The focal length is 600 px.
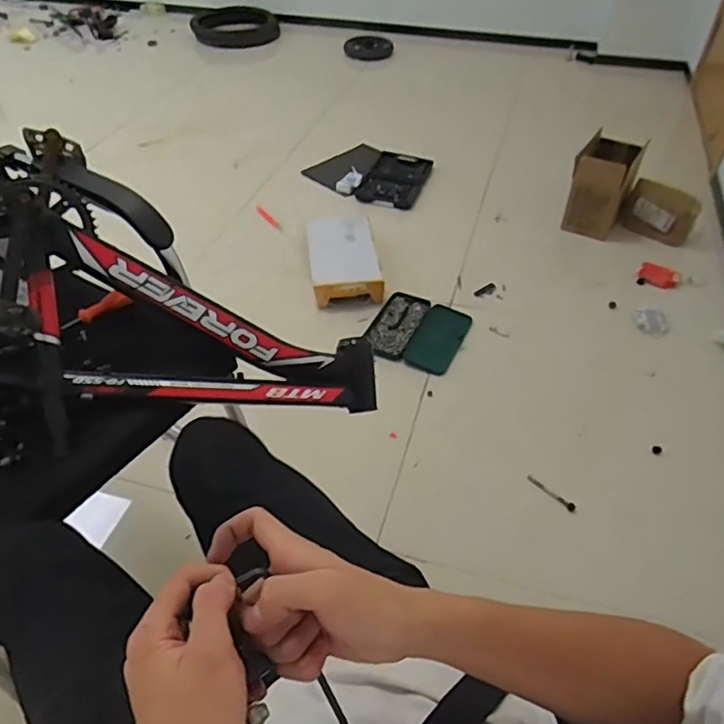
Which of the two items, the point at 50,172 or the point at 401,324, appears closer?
the point at 50,172

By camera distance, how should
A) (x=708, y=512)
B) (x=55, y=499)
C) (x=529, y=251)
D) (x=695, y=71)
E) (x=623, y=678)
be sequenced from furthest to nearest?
(x=695, y=71) → (x=529, y=251) → (x=708, y=512) → (x=55, y=499) → (x=623, y=678)

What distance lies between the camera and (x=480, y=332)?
5.165 feet

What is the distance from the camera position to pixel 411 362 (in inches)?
59.56

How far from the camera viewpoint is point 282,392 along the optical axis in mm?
899

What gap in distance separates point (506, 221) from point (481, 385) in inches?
23.73

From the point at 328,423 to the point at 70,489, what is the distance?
60.3cm

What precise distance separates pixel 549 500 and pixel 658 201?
3.104 ft

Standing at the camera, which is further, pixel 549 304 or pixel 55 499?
pixel 549 304

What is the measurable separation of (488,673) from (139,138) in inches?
94.81

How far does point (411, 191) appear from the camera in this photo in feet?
6.606

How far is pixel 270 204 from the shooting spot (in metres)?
2.021

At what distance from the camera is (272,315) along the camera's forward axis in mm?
1743

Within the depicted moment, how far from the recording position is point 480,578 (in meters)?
1.349

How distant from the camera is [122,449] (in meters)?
0.828

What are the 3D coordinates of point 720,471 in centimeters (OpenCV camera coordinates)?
(77.2, 23.6, 128.1)

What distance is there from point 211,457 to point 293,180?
5.194 feet

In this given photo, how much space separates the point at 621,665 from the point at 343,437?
0.951 meters

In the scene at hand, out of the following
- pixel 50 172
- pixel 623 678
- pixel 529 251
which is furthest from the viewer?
pixel 529 251

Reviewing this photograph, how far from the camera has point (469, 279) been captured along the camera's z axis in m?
1.734

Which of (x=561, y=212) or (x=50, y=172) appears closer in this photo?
(x=50, y=172)

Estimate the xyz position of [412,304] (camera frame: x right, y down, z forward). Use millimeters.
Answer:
(140, -158, 1640)

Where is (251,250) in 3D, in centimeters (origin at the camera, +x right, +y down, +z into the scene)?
(-32.4, -32.7, 176.4)
